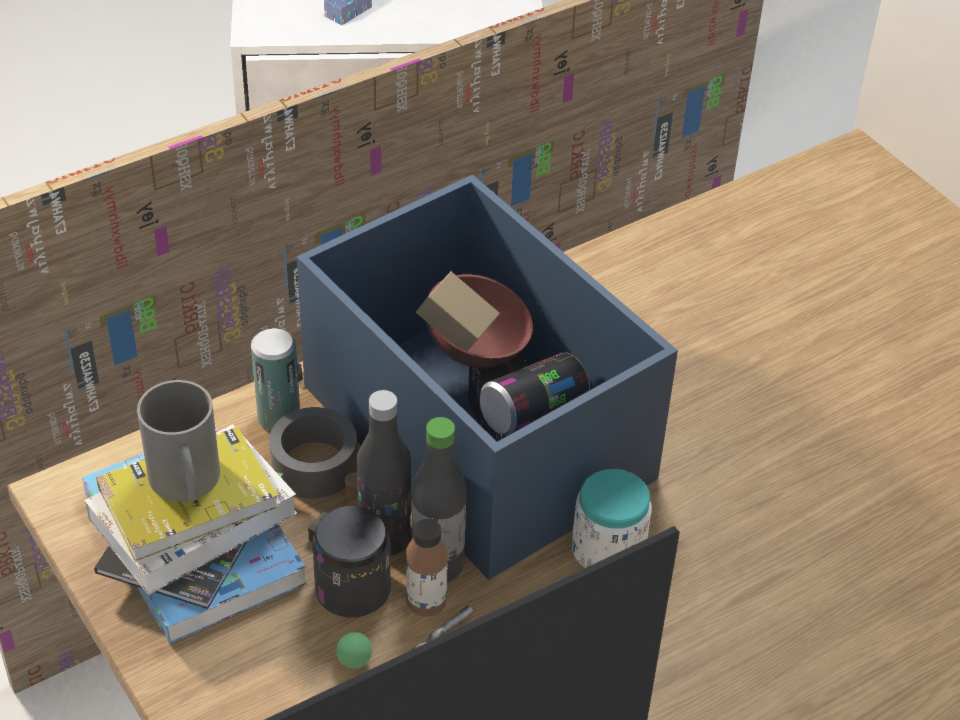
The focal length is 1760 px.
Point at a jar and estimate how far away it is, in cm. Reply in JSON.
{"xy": [610, 515], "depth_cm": 195.9}
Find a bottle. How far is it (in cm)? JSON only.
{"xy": [386, 471], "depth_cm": 193.5}
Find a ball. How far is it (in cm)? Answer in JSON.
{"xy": [354, 650], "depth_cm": 190.0}
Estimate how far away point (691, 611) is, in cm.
199.3
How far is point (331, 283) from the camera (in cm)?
203.6
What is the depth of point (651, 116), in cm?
277.0
